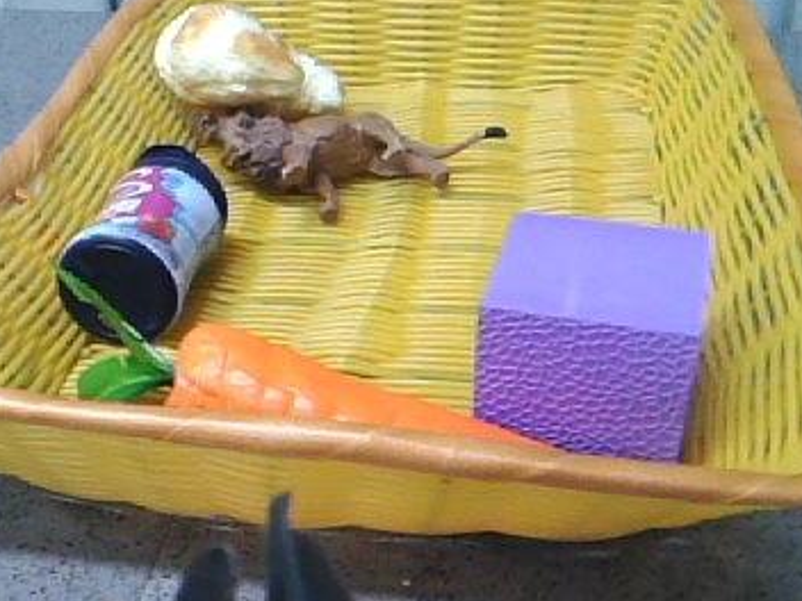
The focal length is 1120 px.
If the brown toy animal at (315, 153) were picked up and set down at the small can at (142, 251), it would have traveled across the image to the left.
from the camera's view, the textured purple block at (593, 313) is, relative to the brown toy animal at (315, 153), on the right.
For it to be horizontally centred in the picture, the orange carrot at (233, 369) would have to travel to the right.
Sliding the textured purple block at (593, 313) over to the brown toy animal at (315, 153) would move it in the image in this vertical direction: up.
Pushing the orange carrot at (233, 369) to the yellow woven basket at (627, 69) moves it, in depth from the camera, farther
The way the brown toy animal at (315, 153) must go, vertically in the frame, to land at the orange carrot at (233, 369) is down.
Pushing the yellow woven basket at (627, 69) to the textured purple block at (593, 313) moves it, in depth from the camera, closer
The vertical direction in the picture that takes the textured purple block at (593, 313) to the yellow woven basket at (627, 69) is up.
